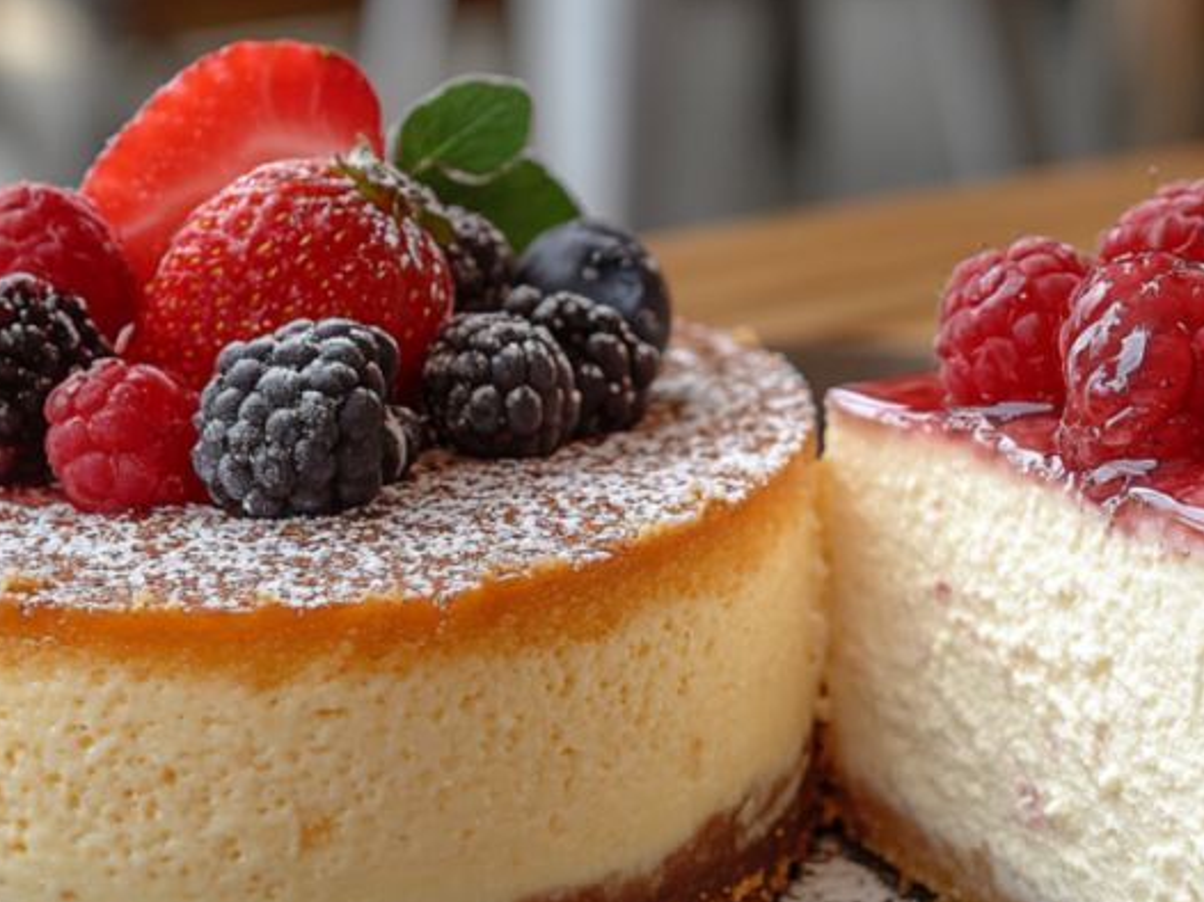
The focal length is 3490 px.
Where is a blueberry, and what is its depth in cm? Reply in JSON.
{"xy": [600, 273], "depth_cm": 34.6}
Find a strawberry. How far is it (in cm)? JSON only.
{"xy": [298, 266], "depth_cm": 32.2}
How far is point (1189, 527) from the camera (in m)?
0.294
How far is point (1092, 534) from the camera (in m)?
0.307
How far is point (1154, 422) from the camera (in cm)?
30.0
